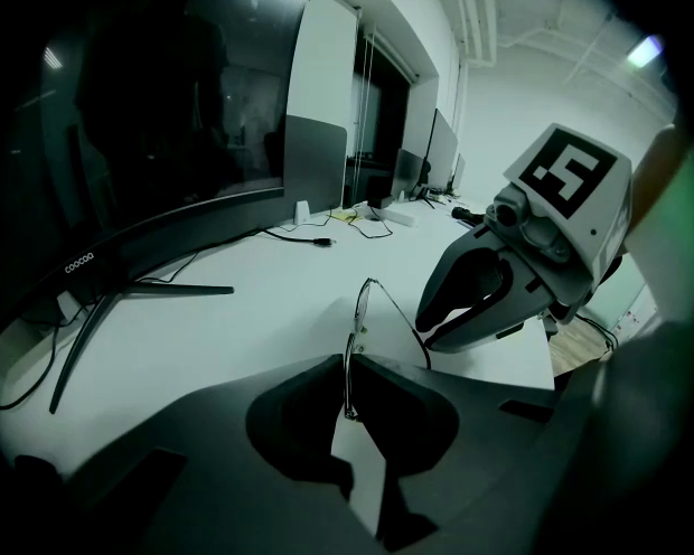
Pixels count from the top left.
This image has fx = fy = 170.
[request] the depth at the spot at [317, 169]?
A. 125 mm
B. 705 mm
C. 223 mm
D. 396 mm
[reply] D. 396 mm
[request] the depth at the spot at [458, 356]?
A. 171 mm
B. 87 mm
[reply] A. 171 mm
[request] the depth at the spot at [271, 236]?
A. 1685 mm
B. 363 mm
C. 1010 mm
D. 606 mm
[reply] B. 363 mm
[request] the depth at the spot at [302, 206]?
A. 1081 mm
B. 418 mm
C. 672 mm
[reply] B. 418 mm
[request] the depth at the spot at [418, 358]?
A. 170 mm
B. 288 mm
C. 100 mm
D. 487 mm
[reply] A. 170 mm
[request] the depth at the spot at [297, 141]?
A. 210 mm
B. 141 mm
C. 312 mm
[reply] C. 312 mm
